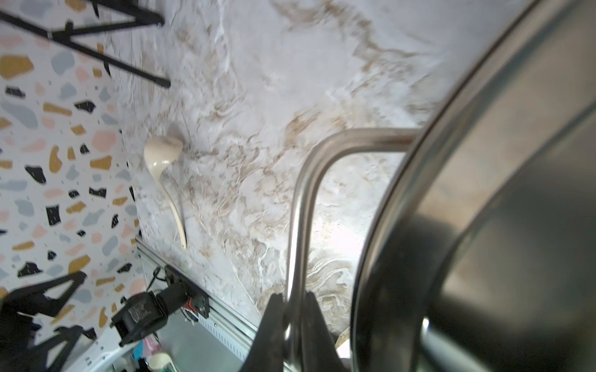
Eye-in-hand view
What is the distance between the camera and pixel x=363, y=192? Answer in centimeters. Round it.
25 centimeters
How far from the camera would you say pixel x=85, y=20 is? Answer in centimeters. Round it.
55 centimeters
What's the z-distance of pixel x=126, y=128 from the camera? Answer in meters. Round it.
0.58 meters
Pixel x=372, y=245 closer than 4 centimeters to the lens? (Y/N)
N
